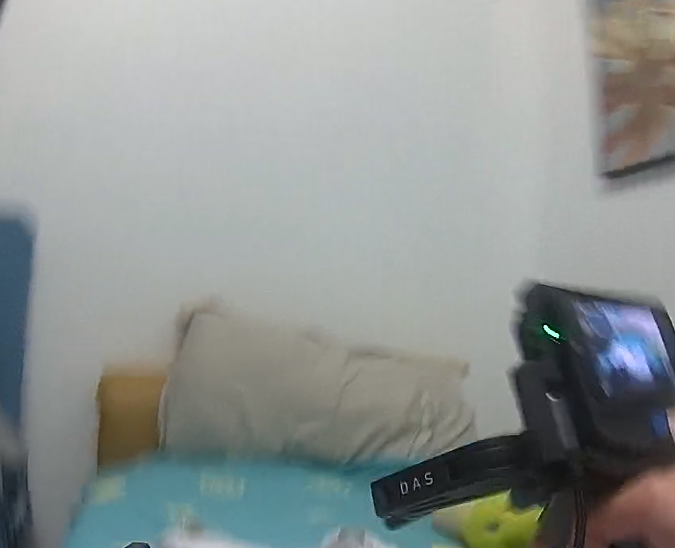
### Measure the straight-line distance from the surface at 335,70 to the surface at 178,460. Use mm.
1058 mm.

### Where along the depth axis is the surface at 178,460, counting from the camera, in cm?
103 cm.

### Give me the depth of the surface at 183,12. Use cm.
142 cm.

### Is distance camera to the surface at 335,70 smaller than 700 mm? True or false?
False.

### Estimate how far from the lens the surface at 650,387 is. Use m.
0.29 m.

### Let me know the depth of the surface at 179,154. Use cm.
138 cm.

